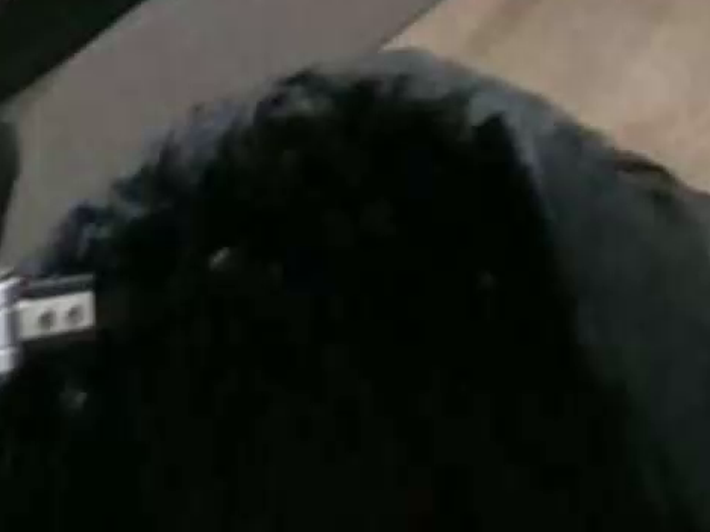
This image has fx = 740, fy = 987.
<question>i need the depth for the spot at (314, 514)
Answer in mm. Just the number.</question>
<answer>320</answer>
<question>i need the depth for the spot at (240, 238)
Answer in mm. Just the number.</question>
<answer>275</answer>
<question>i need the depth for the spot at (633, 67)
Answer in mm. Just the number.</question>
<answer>883</answer>
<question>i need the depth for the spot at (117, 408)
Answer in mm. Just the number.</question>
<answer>285</answer>
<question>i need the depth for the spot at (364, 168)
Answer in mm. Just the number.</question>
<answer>256</answer>
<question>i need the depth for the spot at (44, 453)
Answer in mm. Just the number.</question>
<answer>273</answer>
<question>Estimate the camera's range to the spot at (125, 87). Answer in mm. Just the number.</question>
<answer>790</answer>
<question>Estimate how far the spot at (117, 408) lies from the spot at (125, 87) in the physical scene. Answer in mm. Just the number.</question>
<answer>565</answer>
